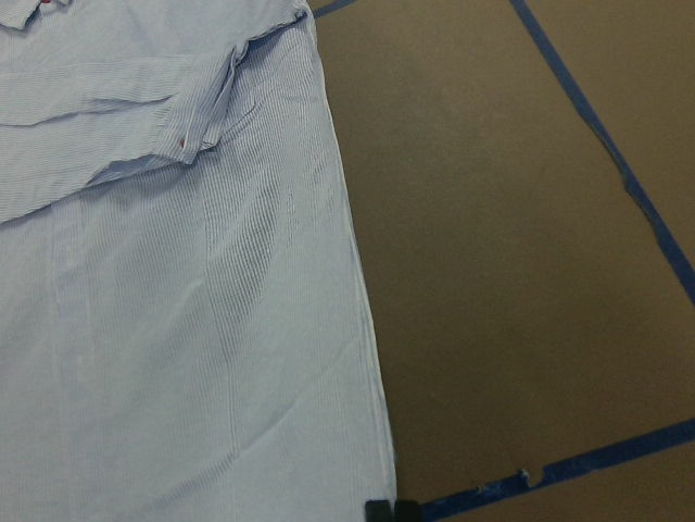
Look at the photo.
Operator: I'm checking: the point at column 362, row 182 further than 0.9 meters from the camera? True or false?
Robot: false
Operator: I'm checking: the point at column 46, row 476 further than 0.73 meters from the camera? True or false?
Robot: false
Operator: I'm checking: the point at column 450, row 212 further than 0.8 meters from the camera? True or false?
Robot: false
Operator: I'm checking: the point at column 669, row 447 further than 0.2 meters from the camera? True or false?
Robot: true
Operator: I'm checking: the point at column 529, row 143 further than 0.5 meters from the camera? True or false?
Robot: false
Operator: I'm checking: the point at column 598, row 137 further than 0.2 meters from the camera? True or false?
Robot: true
